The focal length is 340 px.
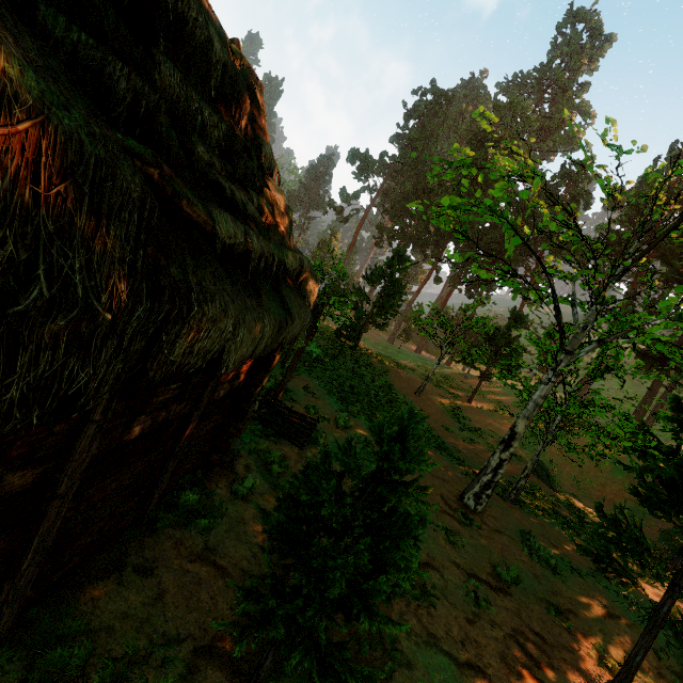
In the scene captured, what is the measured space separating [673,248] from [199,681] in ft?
145

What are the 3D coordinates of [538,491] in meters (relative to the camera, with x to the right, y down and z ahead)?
(9.89, 7.53, 17.16)

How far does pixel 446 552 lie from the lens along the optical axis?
875 centimetres

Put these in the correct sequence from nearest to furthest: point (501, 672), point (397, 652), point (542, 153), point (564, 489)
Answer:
point (397, 652) → point (501, 672) → point (564, 489) → point (542, 153)

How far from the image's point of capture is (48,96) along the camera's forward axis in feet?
4.25

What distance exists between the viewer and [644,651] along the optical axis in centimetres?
654

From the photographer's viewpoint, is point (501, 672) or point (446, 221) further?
point (446, 221)

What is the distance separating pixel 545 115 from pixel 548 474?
221ft

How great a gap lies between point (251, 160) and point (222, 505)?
5.78 metres

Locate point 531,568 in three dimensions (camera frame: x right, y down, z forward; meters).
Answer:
(5.43, 6.46, 9.73)

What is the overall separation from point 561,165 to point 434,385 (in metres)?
36.2

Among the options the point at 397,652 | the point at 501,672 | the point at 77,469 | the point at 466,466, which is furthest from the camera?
the point at 466,466

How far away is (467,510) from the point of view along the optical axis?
36.6 ft

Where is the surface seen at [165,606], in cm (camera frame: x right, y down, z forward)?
(-218, 330, 425)

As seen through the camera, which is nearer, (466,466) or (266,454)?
(266,454)

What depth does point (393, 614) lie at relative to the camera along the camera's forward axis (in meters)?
6.16

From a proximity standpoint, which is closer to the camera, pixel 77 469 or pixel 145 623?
pixel 77 469

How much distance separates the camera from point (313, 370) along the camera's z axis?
16.7 meters

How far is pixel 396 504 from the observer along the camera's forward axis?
3.36m

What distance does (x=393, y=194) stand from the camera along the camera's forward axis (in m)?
54.9

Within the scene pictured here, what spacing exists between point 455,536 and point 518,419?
13.9ft

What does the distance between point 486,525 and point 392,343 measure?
37.4 m

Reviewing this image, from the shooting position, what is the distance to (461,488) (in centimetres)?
1262
